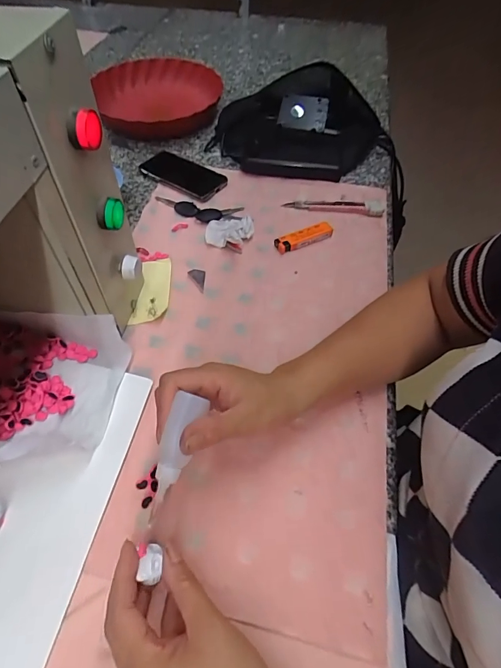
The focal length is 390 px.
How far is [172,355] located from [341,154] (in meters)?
0.443

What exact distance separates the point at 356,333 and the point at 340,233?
0.688ft

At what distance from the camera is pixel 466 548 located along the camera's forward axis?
247 millimetres

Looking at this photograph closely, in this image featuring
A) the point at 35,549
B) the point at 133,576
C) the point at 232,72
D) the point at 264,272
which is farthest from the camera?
the point at 232,72

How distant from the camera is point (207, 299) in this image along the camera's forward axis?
1.538ft

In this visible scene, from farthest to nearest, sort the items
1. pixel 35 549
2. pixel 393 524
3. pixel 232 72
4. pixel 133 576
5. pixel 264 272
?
pixel 232 72 → pixel 264 272 → pixel 393 524 → pixel 35 549 → pixel 133 576

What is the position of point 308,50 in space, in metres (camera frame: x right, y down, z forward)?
(0.139, -0.690, 0.917)

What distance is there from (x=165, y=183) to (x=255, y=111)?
265 mm

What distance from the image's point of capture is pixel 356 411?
1.302ft

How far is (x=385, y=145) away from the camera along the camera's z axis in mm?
686

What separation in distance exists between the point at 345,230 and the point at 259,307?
18.9cm

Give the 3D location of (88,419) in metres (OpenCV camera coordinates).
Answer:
(-0.153, 0.080, 0.364)

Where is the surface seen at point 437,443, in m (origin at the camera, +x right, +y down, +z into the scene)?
(0.131, 0.076, 0.285)

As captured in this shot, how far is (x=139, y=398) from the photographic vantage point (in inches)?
15.19

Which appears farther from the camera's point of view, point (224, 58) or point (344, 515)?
point (224, 58)

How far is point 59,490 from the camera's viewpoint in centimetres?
33.3

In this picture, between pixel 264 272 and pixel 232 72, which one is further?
pixel 232 72

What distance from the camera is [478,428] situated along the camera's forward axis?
0.850 feet

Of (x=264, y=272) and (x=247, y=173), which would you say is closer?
(x=264, y=272)

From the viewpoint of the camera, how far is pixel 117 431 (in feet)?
1.196

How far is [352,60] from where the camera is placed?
0.882 meters

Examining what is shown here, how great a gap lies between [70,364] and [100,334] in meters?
0.049

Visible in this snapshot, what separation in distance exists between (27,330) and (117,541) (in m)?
0.226
